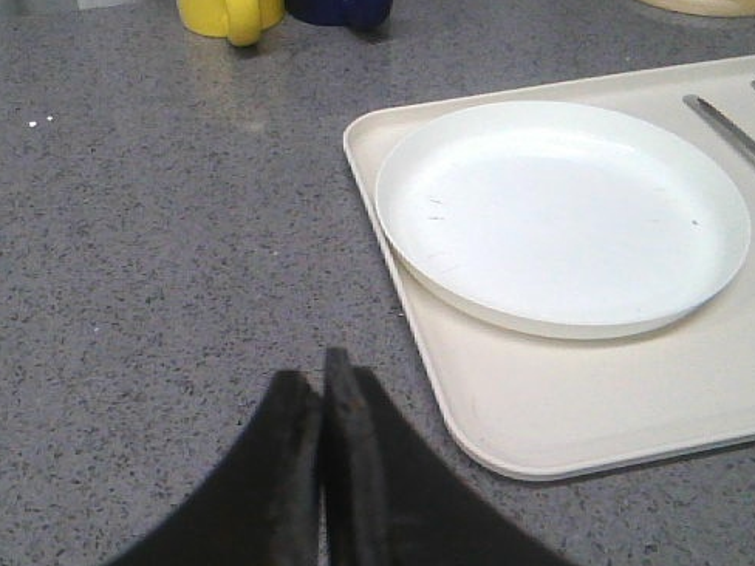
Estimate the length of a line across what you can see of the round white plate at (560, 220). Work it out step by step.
True span ~ 18.1 cm
Edge pixels: (379, 220), (749, 220)
Span in the image = 749 - 379 = 370 px
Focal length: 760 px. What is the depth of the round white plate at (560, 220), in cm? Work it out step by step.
Depth = focal length * true span / span in the image = 760 * 18.1 / 370 = 37.2 cm
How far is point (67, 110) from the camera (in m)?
0.522
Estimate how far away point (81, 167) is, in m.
0.470
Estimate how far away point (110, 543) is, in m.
0.283
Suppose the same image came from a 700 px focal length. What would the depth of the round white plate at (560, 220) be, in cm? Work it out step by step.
Depth = focal length * true span / span in the image = 700 * 18.1 / 370 = 34.2 cm
